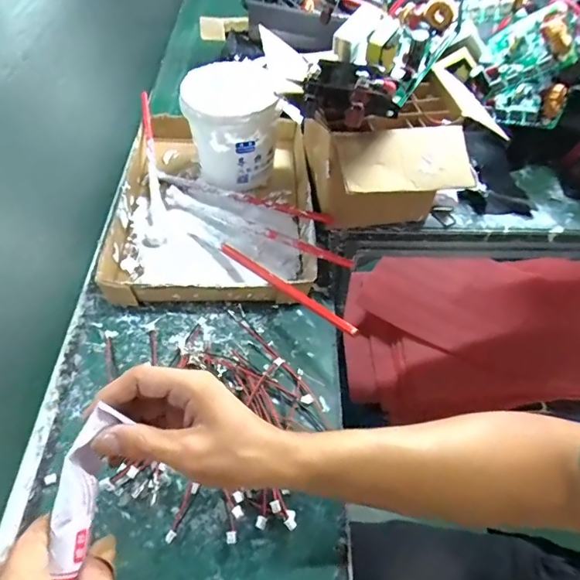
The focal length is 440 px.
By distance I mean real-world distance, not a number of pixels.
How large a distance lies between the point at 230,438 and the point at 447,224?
1.350 ft

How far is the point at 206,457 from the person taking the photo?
0.273 meters

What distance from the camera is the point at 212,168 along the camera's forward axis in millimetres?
577

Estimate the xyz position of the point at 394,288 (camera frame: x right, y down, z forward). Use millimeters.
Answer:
(247, -5, 1037)

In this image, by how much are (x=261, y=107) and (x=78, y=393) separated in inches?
14.35

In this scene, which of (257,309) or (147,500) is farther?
(257,309)

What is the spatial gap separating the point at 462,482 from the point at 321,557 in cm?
12.9

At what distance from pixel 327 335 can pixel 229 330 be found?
10.5 cm

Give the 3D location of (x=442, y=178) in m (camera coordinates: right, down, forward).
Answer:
(0.150, -0.110, 0.428)

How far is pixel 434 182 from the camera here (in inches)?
16.81

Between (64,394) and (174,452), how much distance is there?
213mm

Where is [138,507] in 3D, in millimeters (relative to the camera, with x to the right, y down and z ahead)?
(-127, 182, 366)

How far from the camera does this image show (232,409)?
0.971ft

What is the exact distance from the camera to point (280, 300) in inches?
18.91

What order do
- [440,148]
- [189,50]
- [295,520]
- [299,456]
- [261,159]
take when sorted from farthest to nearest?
[189,50] > [261,159] > [440,148] > [295,520] > [299,456]

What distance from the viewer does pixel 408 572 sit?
454mm

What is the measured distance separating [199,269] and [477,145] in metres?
0.404

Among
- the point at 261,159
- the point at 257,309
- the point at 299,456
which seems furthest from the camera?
the point at 261,159

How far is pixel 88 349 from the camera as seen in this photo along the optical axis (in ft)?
1.482

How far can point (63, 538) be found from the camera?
252 millimetres

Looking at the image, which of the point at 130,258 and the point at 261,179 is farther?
the point at 261,179

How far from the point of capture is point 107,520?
0.361 meters
